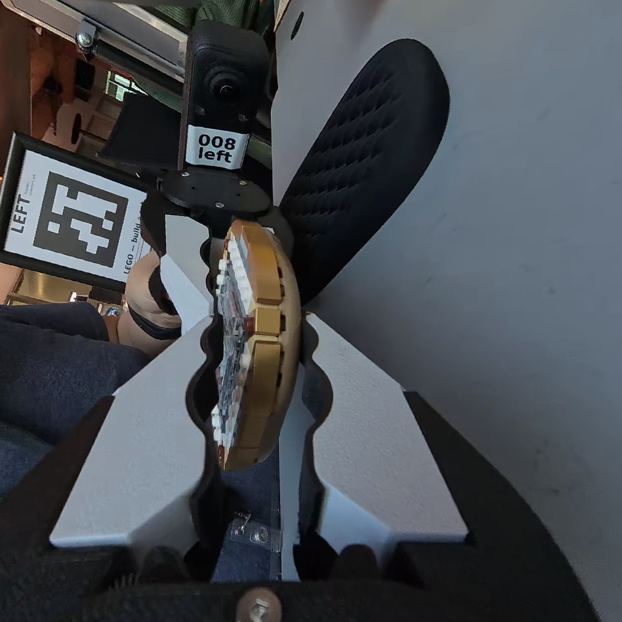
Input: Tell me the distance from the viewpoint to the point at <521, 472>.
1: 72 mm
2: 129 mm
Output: 2
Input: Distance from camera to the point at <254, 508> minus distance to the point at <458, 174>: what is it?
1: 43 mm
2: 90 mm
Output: 1
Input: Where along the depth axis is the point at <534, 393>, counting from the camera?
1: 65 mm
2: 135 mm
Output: 2
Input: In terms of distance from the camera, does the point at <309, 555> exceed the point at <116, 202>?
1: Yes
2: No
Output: 2
